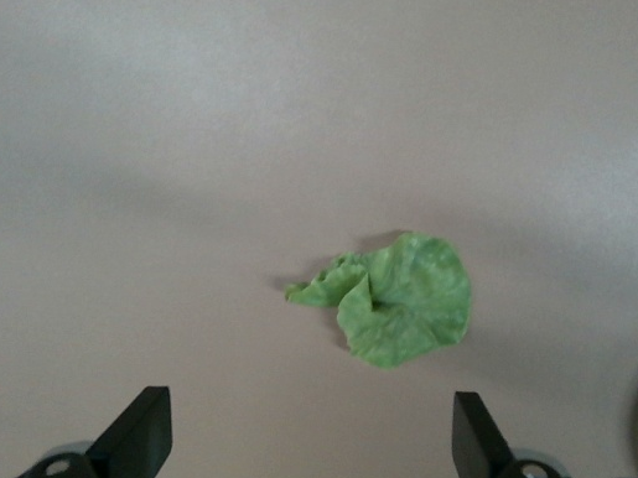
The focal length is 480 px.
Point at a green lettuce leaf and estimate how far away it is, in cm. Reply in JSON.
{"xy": [402, 295], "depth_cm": 37.3}
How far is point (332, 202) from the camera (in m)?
0.374
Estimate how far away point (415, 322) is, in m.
0.380
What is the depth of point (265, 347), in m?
0.398
